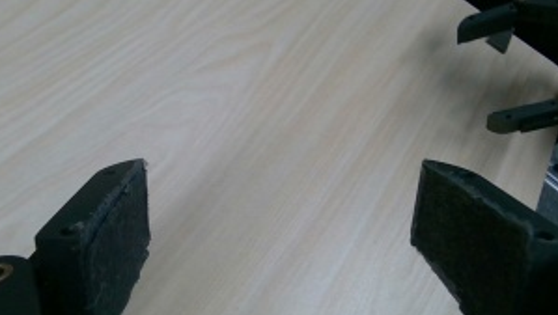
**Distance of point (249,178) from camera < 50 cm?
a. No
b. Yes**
b.

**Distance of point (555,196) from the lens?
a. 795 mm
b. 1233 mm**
b.

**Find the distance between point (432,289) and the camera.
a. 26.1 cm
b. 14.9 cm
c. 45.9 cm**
a.

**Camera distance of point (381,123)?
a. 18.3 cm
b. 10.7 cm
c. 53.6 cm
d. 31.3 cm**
d.

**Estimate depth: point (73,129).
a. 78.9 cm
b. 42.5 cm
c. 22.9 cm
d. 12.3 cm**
c.

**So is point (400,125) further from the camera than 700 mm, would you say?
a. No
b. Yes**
a.

